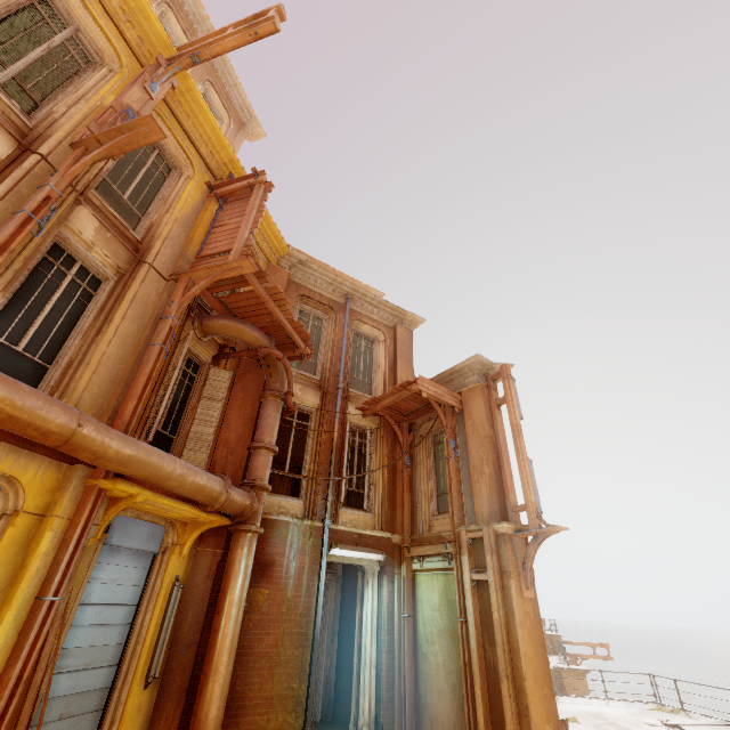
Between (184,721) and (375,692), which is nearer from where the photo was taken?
(184,721)

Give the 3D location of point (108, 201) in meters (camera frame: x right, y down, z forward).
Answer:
(-5.07, -3.24, 7.22)

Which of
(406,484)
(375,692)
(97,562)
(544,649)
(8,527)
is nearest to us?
(8,527)

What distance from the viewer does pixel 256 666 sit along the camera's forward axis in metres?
7.37

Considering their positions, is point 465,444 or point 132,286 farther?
point 465,444

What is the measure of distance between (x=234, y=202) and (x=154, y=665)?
32.6 ft

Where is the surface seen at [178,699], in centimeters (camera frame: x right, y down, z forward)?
(-333, 597, 651)

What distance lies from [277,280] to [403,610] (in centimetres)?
1033

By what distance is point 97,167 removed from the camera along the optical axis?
662 cm

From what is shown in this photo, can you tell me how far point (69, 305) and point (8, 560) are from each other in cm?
391

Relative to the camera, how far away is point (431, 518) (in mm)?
10766

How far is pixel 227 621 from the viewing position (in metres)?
6.86

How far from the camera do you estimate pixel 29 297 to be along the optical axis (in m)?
5.69

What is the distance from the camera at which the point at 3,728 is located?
4.09 meters

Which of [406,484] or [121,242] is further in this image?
[406,484]

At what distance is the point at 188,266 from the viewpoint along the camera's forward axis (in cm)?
829

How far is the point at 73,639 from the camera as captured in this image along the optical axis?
547 centimetres

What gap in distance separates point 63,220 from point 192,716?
8625 millimetres

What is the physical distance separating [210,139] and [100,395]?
7169 millimetres

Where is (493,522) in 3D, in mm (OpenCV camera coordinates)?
(2961, 3645, 8422)

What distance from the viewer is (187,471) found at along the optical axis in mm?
6219

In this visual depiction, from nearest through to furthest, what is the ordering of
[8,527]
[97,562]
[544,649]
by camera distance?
[8,527]
[97,562]
[544,649]

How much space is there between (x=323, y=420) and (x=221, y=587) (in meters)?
4.94
